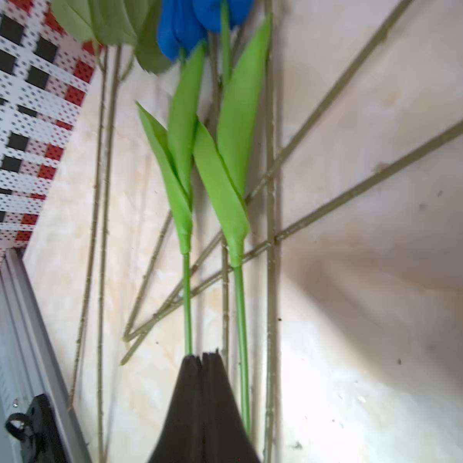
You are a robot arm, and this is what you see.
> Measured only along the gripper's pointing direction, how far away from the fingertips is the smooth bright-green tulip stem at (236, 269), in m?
0.056 m.
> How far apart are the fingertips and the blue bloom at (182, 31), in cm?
17.5 cm.
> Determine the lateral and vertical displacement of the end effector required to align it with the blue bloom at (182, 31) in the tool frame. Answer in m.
0.012 m left, 0.117 m up.
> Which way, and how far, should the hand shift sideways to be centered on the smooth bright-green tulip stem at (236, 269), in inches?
0.8 in right.
